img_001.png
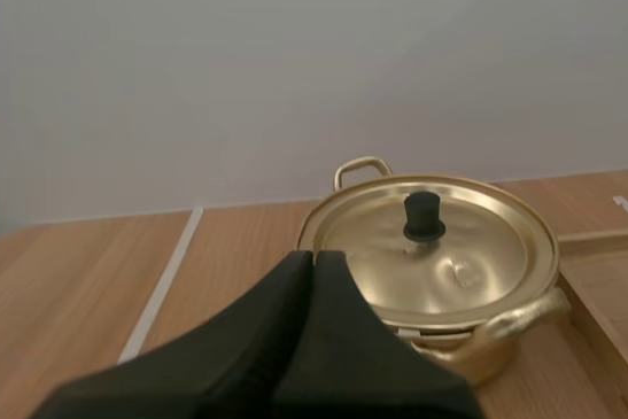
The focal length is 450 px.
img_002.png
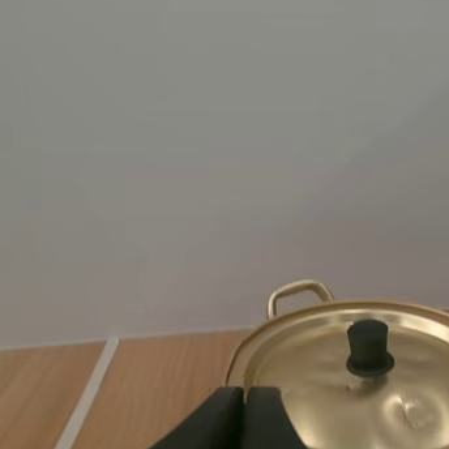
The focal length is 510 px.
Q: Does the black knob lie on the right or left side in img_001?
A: right
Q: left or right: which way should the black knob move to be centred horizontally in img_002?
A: left
